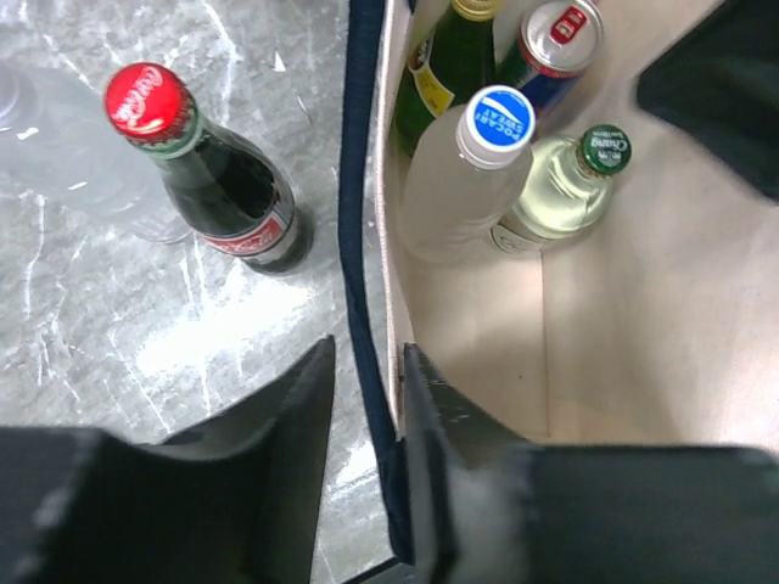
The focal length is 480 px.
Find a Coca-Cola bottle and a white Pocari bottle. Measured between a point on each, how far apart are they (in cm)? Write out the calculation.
Coca-Cola bottle: pixel (228, 191), depth ≈ 21.8 cm
White Pocari bottle: pixel (471, 161), depth ≈ 21.7 cm
Gap across the image ≈ 11.2 cm
Depth gap = 21.8 - 21.7 = 0.1 cm
Total distance = sqrt(gap across the image^2 + depth gap^2) = sqrt(11.2^2 + 0.1^2) = 11.2 cm
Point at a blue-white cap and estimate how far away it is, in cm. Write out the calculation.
Pixel: (496, 127)
Opposite edges: (469, 161), (520, 93)
Size in pixels = sqrt((520 - 469)^2 + (161 - 93)^2) = 85 px
True size ≈ 3.5 cm
Distance from the camera = focal length * true size / size in pixels = 480 * 3.5 / 85 = 19.8 cm
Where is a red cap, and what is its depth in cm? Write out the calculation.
Pixel: (147, 100)
Opposite edges: (105, 102), (186, 102)
Size in pixels = 186 - 105 = 81 px
True size ≈ 2.6 cm
Distance from the camera = focal length * true size / size in pixels = 480 * 2.6 / 81 = 15.4 cm
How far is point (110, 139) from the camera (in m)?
0.26
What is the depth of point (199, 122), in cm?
17.4
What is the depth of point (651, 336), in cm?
25.5
